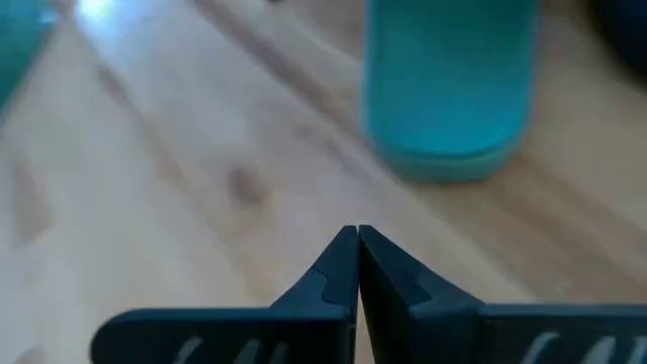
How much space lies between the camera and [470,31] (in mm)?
188

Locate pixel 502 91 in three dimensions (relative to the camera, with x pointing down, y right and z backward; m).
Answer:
(-0.048, 0.091, -0.171)

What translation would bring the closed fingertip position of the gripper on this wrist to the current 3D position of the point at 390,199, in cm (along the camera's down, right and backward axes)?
(-1.0, 2.2, -6.3)

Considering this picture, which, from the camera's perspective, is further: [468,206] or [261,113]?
[261,113]

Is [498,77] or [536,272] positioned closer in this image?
[536,272]

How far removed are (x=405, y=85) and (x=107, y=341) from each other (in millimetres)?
178

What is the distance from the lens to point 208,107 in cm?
23.3

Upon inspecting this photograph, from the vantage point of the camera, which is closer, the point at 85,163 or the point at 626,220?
the point at 626,220

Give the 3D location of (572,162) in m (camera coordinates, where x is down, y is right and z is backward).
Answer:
(-0.010, 0.117, -0.155)

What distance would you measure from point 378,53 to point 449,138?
0.230 feet

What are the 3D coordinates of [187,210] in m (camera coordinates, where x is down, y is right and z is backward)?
(0.017, -0.088, -0.203)

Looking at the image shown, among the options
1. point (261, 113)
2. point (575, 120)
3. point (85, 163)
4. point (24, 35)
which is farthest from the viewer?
point (24, 35)

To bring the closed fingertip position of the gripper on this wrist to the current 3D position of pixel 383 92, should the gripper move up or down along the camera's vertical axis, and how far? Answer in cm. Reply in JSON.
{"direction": "up", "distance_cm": 6.9}

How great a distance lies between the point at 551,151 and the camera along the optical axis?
0.160 m

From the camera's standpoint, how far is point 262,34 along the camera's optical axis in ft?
0.812

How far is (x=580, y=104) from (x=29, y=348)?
0.337 metres

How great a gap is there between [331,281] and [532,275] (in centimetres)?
11.7

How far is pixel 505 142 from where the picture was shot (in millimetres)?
158

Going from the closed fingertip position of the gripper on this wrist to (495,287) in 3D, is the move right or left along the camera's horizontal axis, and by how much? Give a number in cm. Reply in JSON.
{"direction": "right", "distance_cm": 6.3}

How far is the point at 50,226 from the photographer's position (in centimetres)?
22.8

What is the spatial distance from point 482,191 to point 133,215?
210mm

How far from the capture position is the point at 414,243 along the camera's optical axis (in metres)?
0.160

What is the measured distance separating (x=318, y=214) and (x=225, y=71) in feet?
0.455

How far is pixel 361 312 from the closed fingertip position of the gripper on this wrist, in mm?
60

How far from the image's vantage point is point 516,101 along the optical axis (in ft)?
0.549

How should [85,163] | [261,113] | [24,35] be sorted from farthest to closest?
[24,35], [85,163], [261,113]

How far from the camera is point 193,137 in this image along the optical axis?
0.740ft
